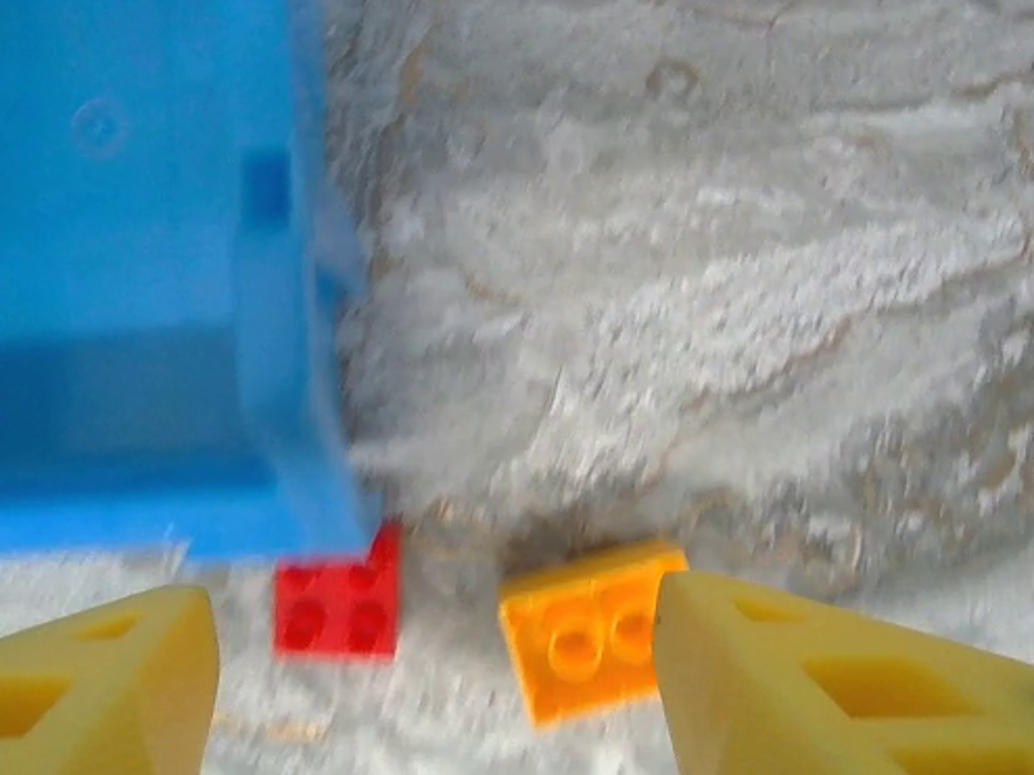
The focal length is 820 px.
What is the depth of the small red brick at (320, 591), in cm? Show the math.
Physical size ≈ 3.3 cm
Edges: (272, 591), (400, 591)
Apparent size = 400 - 272 = 128 px
Distance from the camera = focal length · physical size / apparent size = 820 · 3.3 / 128 = 21.1 cm
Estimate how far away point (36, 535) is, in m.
0.177
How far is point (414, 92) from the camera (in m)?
0.235
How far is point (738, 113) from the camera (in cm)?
23.1
